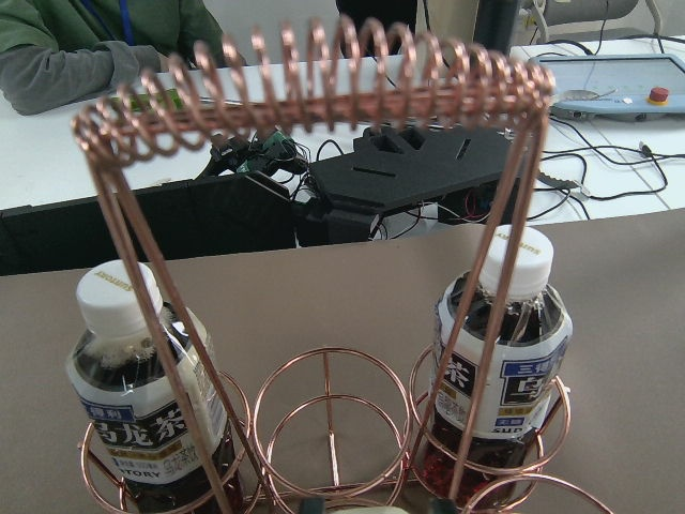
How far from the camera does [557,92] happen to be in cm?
91.0

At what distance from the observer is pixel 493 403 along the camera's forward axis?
242mm

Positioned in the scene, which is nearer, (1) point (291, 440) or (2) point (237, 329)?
(1) point (291, 440)

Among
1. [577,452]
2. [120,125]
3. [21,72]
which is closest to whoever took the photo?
[120,125]

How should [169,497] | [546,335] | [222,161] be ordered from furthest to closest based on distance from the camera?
[222,161] > [169,497] > [546,335]

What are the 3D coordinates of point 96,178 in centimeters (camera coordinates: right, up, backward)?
(-4.9, 1.6, -9.8)

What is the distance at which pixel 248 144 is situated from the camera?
67.8cm

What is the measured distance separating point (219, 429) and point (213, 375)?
90mm

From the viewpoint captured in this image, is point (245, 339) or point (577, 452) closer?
point (577, 452)

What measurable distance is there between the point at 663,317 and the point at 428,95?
45.6 centimetres

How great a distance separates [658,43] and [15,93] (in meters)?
1.34

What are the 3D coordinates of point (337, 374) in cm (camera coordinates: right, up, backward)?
(-0.5, -9.6, -41.7)

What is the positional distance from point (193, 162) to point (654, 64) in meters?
0.91

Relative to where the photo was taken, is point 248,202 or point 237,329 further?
point 248,202

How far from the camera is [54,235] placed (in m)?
0.53

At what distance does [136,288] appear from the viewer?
11.7cm

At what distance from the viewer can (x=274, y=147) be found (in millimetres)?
631

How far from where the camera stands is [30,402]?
15.94 inches

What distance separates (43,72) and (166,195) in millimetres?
602

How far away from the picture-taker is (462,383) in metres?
0.24

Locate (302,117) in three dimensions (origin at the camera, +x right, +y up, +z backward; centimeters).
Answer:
(-0.8, 2.8, -9.7)

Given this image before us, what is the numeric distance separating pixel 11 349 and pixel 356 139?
44.1 cm

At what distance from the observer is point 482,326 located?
0.22m
